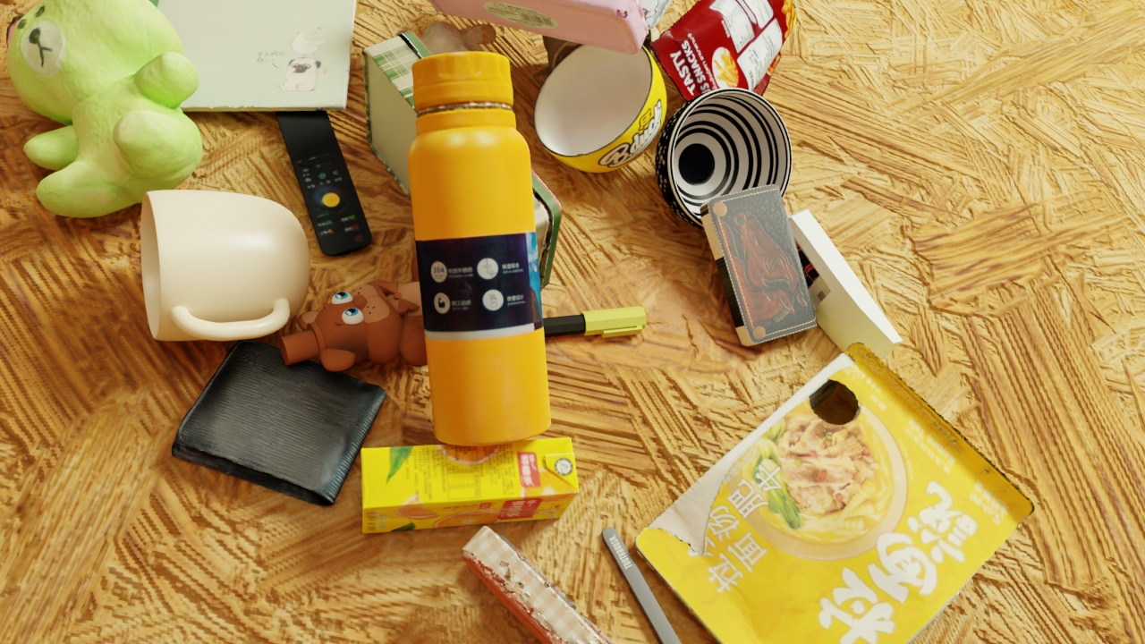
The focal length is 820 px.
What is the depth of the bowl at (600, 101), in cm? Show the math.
Opposite edges: (534, 106), (667, 106)
True size ≈ 11.6 cm
Apparent size = 667 − 534 = 133 px
Distance from the camera = focal length × true size / apparent size = 820 × 11.6 / 133 = 71.5 cm
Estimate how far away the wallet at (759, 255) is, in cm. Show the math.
Opposite edges: (737, 193), (780, 337)
True size ≈ 12.4 cm
Apparent size = √((780 − 737)² + (337 − 193)²) = 150 px
Distance from the camera = focal length × true size / apparent size = 820 × 12.4 / 150 = 67.8 cm
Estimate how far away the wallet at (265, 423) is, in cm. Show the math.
Opposite edges: (200, 394), (359, 453)
True size ≈ 11.2 cm
Apparent size = √((359 − 200)² + (453 − 394)²) = 170 px
Distance from the camera = focal length × true size / apparent size = 820 × 11.2 / 170 = 54.0 cm
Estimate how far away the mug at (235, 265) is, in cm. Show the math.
Opposite edges: (141, 265), (310, 265)
True size ≈ 11.3 cm
Apparent size = 310 − 141 = 169 px
Distance from the camera = focal length × true size / apparent size = 820 × 11.3 / 169 = 54.8 cm
